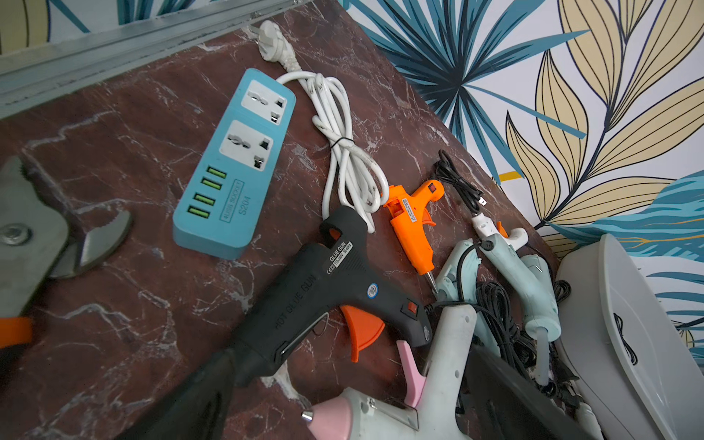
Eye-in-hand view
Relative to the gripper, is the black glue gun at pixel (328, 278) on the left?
yes
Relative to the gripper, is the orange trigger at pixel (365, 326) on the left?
no
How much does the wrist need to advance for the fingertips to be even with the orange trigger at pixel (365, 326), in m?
The orange trigger at pixel (365, 326) is 0.089 m ahead.
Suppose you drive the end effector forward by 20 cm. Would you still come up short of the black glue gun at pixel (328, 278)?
no
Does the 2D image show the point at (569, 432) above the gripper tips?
No.
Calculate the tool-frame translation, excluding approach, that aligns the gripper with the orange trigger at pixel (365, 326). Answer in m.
The sideways and vertical offset from the gripper's axis to the orange trigger at pixel (365, 326) is 0.012 m to the right and 0.086 m down.
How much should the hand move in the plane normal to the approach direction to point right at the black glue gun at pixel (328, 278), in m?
The sideways and vertical offset from the gripper's axis to the black glue gun at pixel (328, 278) is 0.018 m to the left and 0.037 m down.
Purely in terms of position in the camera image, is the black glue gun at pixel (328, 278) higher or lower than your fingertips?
In the camera image, the black glue gun at pixel (328, 278) appears higher than the fingertips.
